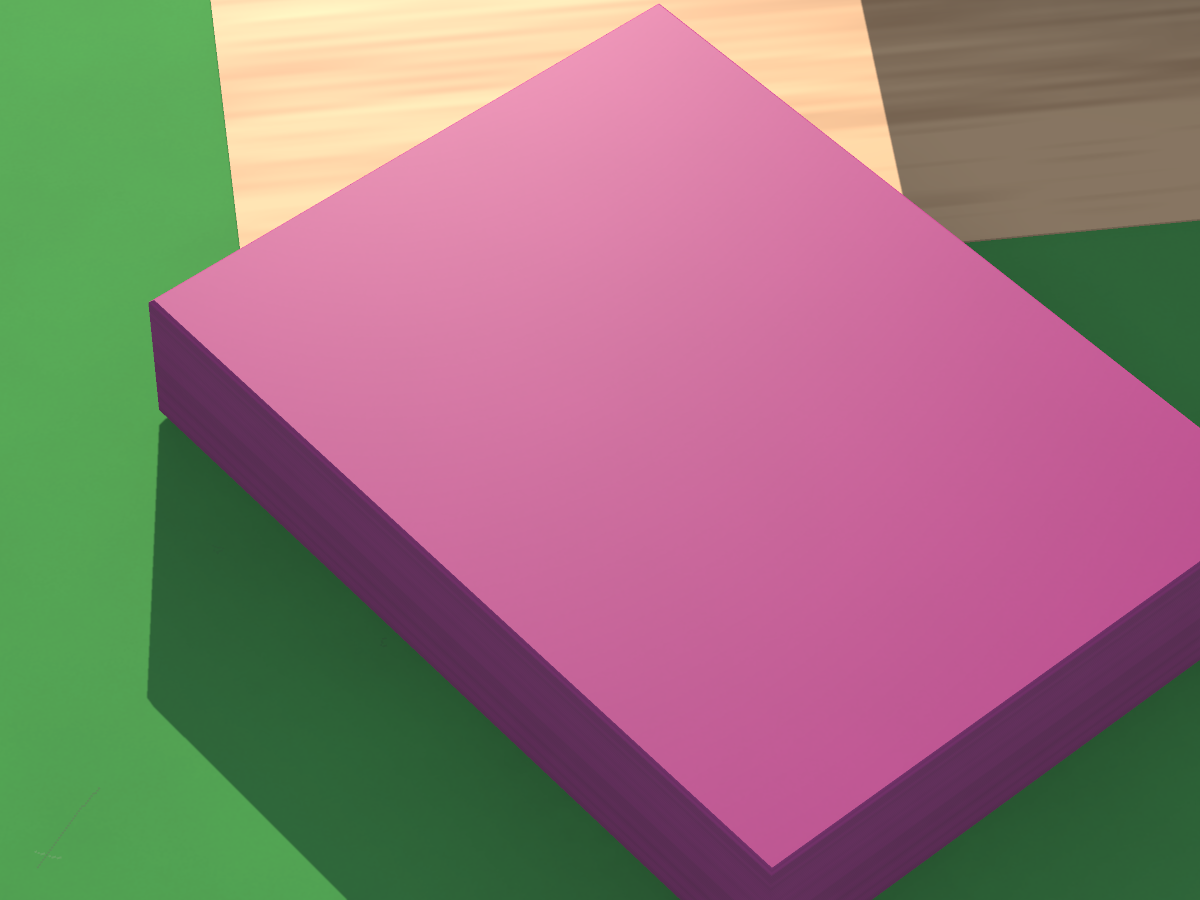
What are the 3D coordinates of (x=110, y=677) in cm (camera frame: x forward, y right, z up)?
(75.3, -8.7, -4.0)

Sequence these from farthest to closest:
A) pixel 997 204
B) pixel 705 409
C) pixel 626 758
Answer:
pixel 997 204, pixel 705 409, pixel 626 758

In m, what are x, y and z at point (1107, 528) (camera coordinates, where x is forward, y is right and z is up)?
(0.737, 0.088, -0.014)

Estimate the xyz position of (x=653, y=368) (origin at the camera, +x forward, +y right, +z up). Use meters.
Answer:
(0.761, 0.010, 0.015)

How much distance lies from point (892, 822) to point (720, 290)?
0.116m

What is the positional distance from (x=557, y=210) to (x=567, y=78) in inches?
1.40

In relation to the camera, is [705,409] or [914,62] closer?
[705,409]

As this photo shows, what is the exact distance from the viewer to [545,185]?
79.1 centimetres

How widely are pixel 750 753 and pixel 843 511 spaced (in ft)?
0.183

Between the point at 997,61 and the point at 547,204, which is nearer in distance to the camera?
the point at 547,204

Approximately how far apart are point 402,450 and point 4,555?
7.9 centimetres

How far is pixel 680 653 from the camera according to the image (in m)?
0.718

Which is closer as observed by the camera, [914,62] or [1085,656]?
[1085,656]

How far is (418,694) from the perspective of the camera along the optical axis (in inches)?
29.56

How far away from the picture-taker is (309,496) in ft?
2.487

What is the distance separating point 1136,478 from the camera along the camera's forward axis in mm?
745

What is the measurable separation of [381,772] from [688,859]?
0.062m

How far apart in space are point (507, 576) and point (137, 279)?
127mm

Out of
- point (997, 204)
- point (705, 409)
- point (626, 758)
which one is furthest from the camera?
point (997, 204)

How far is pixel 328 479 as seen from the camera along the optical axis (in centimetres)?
74.8

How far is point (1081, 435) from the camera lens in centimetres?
75.1

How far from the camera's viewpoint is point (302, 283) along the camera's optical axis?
30.46 inches

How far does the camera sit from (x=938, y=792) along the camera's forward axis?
71.3 centimetres
